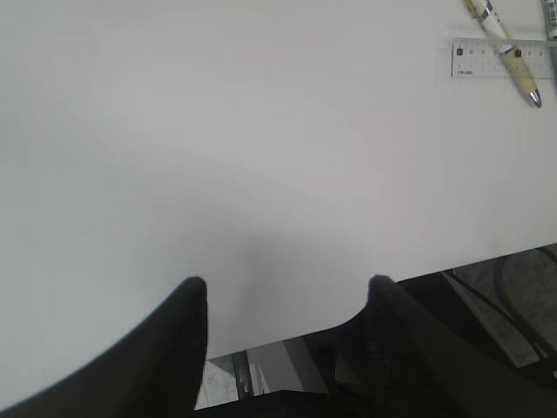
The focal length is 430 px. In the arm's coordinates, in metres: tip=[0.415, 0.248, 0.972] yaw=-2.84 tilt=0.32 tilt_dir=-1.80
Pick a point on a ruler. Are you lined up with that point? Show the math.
Ruler: pixel (476, 60)
Where the gripper would land: (238, 211)
Error right in the picture ≈ 0.191 m
Error up in the picture ≈ 0.121 m
Picture right, in the arm's axes = (cos(yaw), sin(yaw)) = (cos(-2.84), sin(-2.84)) = (-0.955, -0.297)
Picture up, in the arm's axes = (-sin(yaw), cos(yaw)) = (0.297, -0.955)
Move = error right × picture right + error up × picture up = 0.191 × (-0.955, -0.297) + 0.121 × (0.297, -0.955) = (-0.146, -0.172) m
Goal = tip + move = (0.415, 0.248) + (-0.146, -0.172) = (0.269, 0.076) m
Distance to move = √((-0.146)² + (-0.172)²) = 0.226 m
Lined up (within 0.02 m)? 0.226 ≥ 0.02, so no
